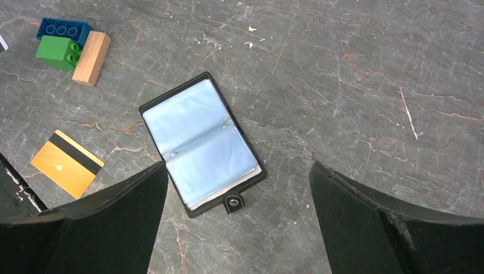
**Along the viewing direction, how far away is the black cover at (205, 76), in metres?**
0.325

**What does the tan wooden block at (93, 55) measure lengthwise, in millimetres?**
77

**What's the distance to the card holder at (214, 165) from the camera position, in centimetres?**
29.4

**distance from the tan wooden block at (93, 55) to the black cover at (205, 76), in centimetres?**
15.6

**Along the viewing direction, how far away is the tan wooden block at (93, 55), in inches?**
13.0

